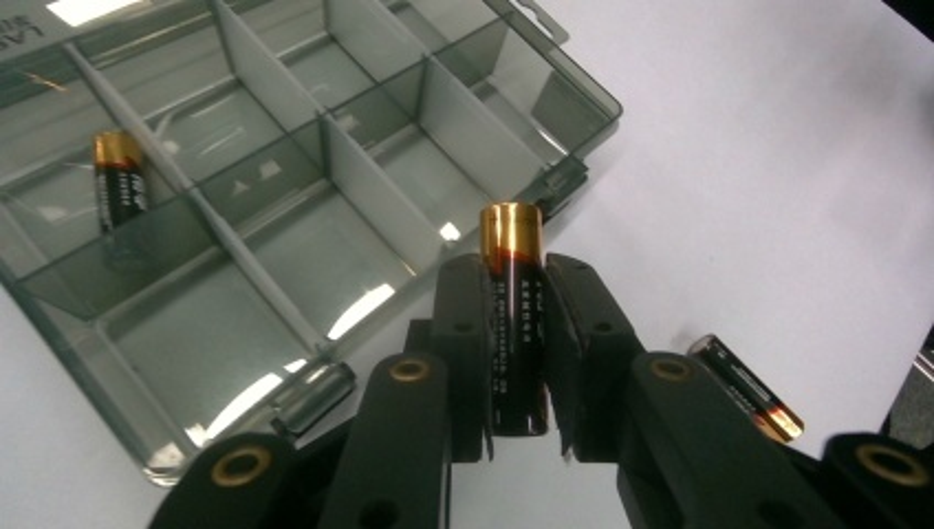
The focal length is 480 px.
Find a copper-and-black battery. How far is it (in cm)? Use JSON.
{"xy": [509, 221], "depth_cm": 10.6}
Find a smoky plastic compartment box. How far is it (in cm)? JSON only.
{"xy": [335, 122], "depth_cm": 15.8}
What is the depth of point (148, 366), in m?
0.155
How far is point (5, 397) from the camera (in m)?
0.145
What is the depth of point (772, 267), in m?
0.236
